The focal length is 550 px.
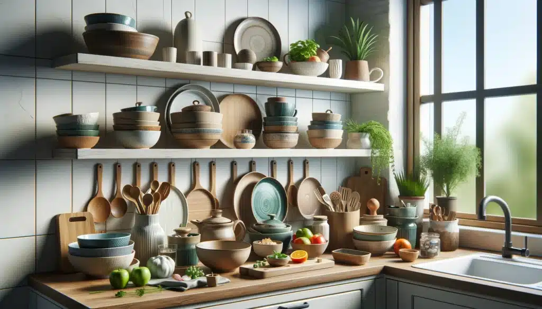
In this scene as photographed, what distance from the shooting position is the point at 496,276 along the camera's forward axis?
2.59 meters

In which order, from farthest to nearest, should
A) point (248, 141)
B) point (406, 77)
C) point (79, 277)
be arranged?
point (406, 77), point (248, 141), point (79, 277)

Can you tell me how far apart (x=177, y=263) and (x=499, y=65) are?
1908 millimetres

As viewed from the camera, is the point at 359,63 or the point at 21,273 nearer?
the point at 21,273

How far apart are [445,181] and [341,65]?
84 cm

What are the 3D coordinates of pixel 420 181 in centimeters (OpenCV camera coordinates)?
(83, 15, 308)

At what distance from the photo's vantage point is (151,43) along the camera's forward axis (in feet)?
7.80

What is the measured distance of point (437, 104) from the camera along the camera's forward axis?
3143 mm

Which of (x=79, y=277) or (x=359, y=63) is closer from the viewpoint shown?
(x=79, y=277)

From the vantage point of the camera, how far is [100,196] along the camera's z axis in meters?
2.47

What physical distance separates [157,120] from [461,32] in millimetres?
1737

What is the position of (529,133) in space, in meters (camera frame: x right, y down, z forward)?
(1.29, -0.10, 2.77)

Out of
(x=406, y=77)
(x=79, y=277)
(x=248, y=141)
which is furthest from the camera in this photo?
(x=406, y=77)

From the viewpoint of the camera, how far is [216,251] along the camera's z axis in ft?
7.57

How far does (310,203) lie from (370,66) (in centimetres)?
91

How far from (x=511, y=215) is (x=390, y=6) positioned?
1.33m

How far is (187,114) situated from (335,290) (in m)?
1.02

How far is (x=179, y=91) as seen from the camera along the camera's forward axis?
2711mm

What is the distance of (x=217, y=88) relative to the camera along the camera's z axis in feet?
9.34

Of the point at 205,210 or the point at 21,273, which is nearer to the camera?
the point at 21,273

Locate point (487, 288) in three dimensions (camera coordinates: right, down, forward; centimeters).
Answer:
(84, 52, 214)

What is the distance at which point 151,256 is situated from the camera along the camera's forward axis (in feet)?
8.01

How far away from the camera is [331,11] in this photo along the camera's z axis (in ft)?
11.0
